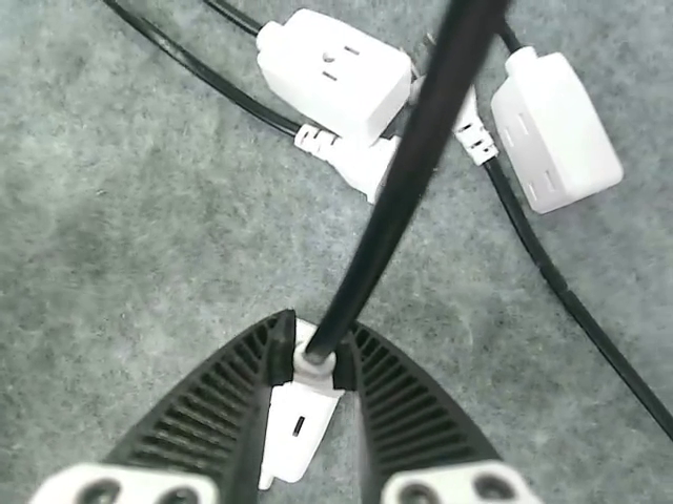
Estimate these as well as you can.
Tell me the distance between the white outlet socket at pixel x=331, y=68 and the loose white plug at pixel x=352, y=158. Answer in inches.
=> 1.2 in
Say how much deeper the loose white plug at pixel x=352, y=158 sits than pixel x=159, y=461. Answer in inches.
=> The gap is 3.7 in.
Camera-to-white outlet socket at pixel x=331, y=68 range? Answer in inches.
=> 6.4 in.
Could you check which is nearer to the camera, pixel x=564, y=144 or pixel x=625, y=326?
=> pixel x=564, y=144
